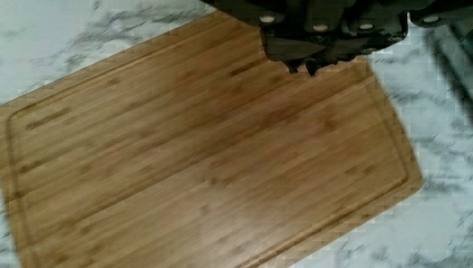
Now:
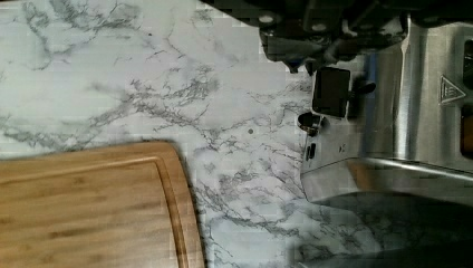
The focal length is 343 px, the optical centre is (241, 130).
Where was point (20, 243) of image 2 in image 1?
[209, 89]
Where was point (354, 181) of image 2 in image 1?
out of view
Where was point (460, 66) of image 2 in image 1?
out of view
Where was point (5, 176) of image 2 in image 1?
[172, 45]
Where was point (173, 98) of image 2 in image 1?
out of view
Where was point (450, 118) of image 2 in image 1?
out of view
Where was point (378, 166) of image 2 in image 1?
out of view
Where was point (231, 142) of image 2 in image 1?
out of view
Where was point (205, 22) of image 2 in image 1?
out of view
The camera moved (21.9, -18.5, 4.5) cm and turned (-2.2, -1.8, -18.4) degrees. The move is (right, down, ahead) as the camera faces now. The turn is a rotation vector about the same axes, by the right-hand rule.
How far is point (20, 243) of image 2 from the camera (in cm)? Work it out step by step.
Match in image 1: (209, 89)
Lens distortion: small
Corrected for the turn = (209, 89) rotated by (2.2, 1.8, 18.4) degrees = (236, 70)
Parallax in x = 236 - 20 = 216 px
Pixels from centre = 236 - 241 = -5 px
Depth = (focal length × move right - pixels from centre × move ahead) / parallax = (343 × 21.9 - (-5) × 4.5) / 216 = (7511.7 - (-22.5)) / 216 = 7534.2 / 216 = 34.9 cm
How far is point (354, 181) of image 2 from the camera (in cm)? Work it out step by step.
Match in image 1: out of view, so can't triangulate
Depth ≈ 25.4 cm
